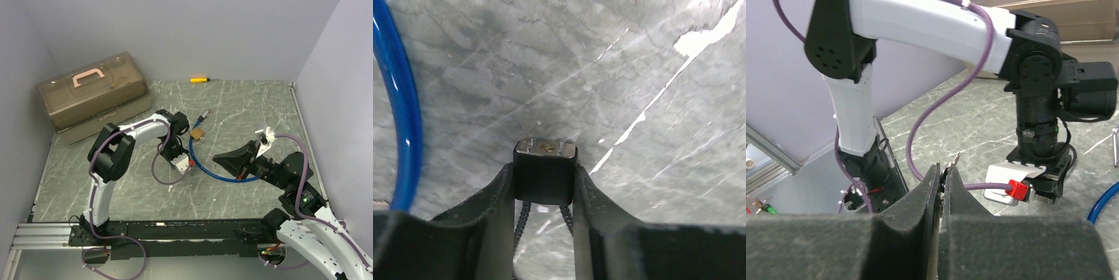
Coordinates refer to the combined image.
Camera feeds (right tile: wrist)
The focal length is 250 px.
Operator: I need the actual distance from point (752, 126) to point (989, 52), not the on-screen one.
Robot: 736 mm
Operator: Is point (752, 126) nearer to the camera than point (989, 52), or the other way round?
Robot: Point (989, 52)
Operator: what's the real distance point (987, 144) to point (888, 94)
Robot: 407 mm
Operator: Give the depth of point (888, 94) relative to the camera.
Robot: 840 mm
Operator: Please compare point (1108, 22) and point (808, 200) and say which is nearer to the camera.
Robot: Point (1108, 22)
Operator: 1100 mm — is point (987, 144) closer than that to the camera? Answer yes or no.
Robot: Yes
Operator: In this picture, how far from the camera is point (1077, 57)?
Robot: 525 mm
